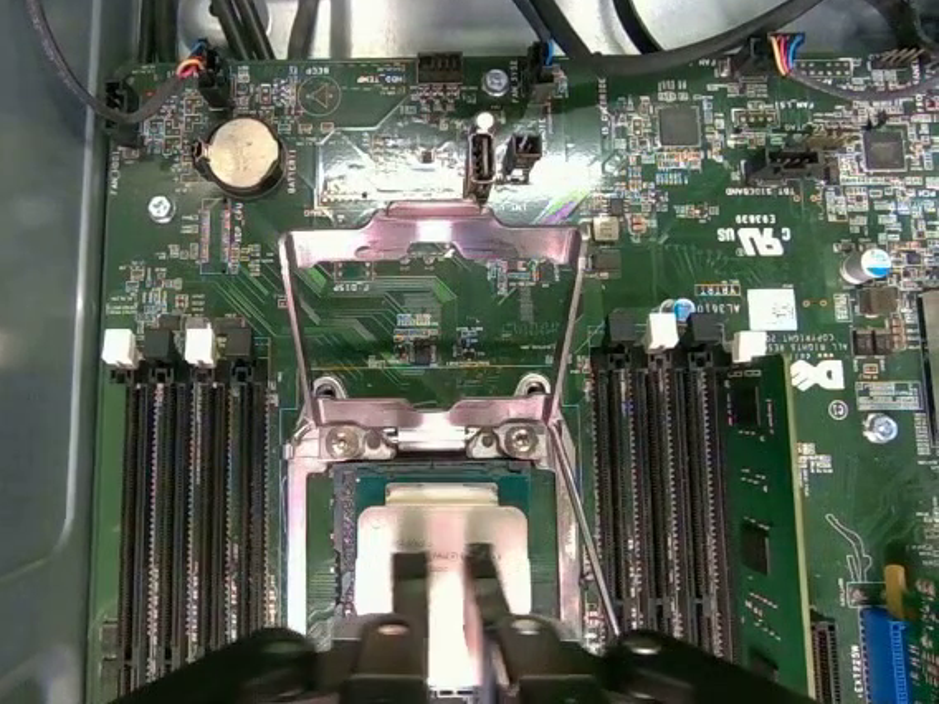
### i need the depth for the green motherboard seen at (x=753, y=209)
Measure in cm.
Roughly 18.3 cm.

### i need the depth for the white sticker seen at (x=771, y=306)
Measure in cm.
Roughly 17.9 cm.

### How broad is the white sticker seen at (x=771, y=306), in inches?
The white sticker seen at (x=771, y=306): about 0.5 in.

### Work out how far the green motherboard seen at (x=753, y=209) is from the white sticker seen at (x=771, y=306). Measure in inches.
Somewhere around 1.1 in.

